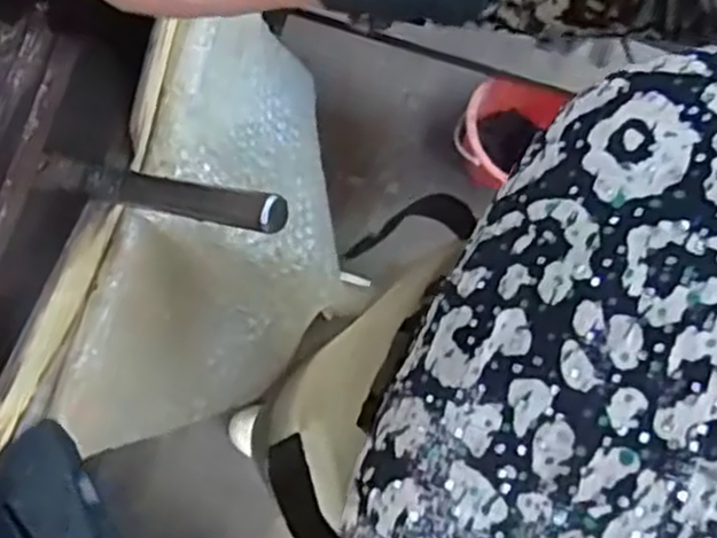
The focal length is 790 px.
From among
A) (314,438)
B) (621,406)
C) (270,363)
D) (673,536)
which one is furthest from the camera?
(270,363)

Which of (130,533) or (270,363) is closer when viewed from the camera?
(270,363)

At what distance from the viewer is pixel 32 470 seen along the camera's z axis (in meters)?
0.31

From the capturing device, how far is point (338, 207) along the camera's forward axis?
135.5 cm

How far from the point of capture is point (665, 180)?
0.24 m

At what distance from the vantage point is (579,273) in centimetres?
24.1

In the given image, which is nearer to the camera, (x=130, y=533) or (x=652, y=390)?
(x=652, y=390)

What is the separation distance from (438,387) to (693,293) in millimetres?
75

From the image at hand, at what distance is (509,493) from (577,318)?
0.172ft

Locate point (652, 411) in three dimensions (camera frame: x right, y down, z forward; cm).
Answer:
(7.2, 3.5, 21.4)

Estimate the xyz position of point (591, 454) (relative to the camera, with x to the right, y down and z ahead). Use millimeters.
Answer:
(58, 47, 217)

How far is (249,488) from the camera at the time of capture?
4.220 ft

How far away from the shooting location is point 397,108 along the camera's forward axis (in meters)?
1.36

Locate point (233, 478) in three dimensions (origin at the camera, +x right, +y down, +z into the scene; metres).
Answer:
(-0.205, 0.338, 1.282)

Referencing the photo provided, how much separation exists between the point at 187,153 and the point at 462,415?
0.36 m

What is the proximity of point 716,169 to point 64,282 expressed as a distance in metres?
0.33

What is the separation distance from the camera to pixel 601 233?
0.24 metres

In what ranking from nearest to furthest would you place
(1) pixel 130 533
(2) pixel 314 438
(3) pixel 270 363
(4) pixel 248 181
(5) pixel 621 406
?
(5) pixel 621 406, (2) pixel 314 438, (4) pixel 248 181, (3) pixel 270 363, (1) pixel 130 533

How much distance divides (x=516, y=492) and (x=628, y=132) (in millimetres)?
112

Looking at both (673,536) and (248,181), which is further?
(248,181)

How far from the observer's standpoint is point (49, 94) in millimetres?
438

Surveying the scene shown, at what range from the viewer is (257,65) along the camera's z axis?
637mm

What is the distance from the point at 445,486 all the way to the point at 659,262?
85mm
